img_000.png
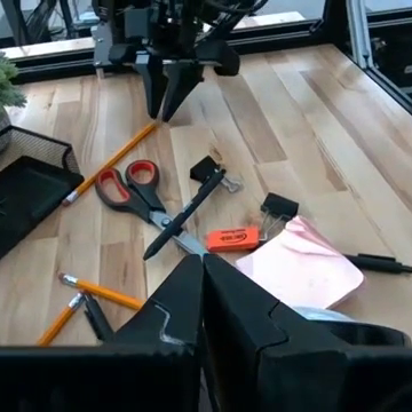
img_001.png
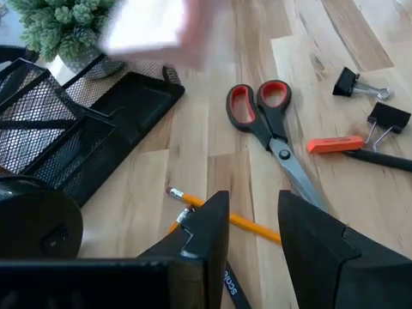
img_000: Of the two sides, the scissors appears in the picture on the left.
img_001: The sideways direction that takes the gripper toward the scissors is right.
